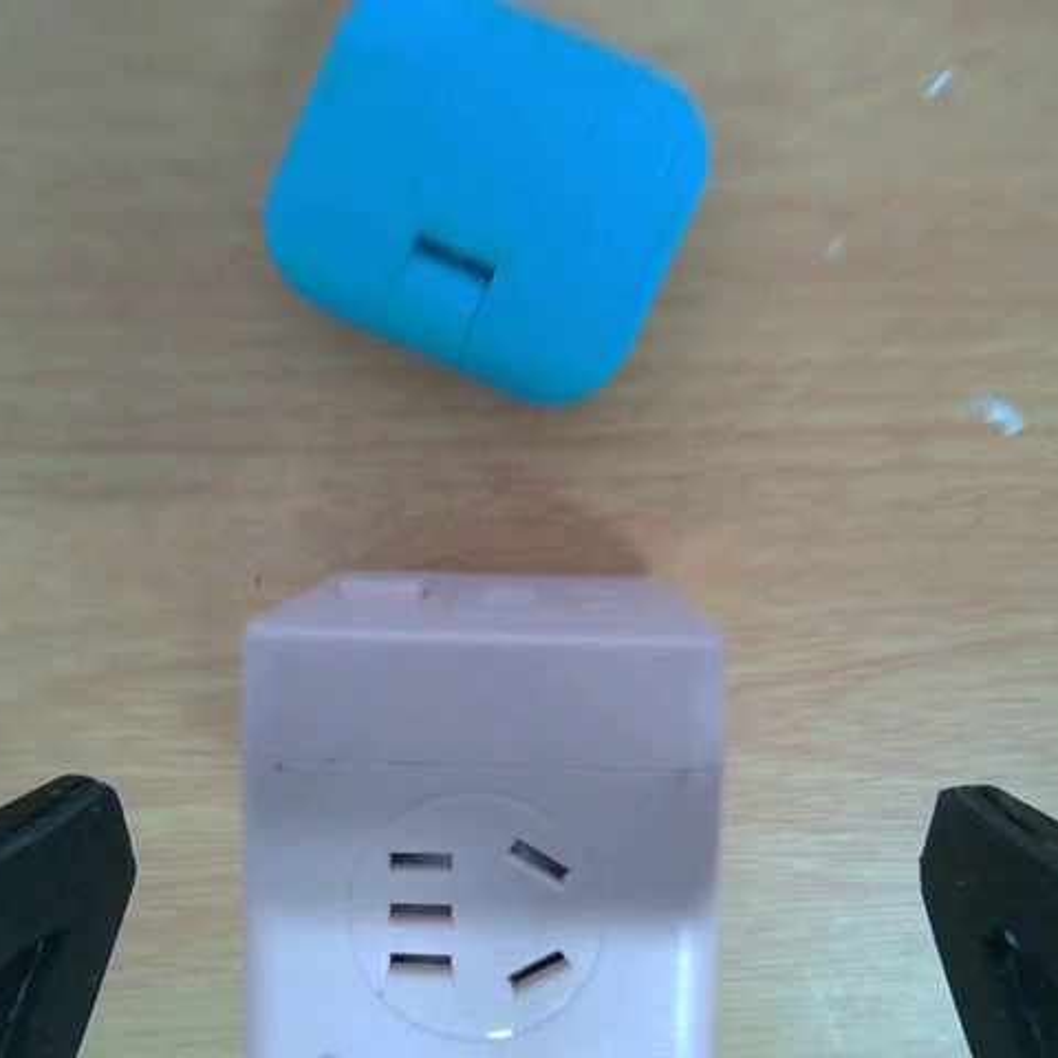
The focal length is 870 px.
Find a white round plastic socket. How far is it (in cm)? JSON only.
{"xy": [472, 898], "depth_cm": 10.3}
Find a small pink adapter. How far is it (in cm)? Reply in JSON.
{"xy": [488, 754], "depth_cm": 10.1}
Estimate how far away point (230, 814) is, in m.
0.166
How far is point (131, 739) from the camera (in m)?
0.165
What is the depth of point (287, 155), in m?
0.140
